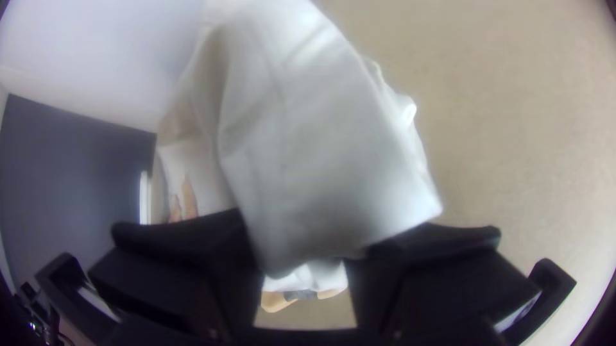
Distance from camera to pixel <447, 156>: does it exceed 0.04 m? -> Yes.
Pixel <156, 77> vs pixel <481, 92>: is the first one farther from the camera? -> Yes.
Can you measure pixel <156, 77> to pixel <481, 92>? [metres] Leave out the unit. -> 0.704
Which of pixel <431, 61> or pixel <484, 215> is the shorter distance from the camera? -> pixel <484, 215>
What's the distance to pixel <428, 97> from the camera position? [metres] Leave out the unit. -> 0.105
What depth does the camera see pixel <288, 308> at? [metres] Leave out the unit. -> 0.137
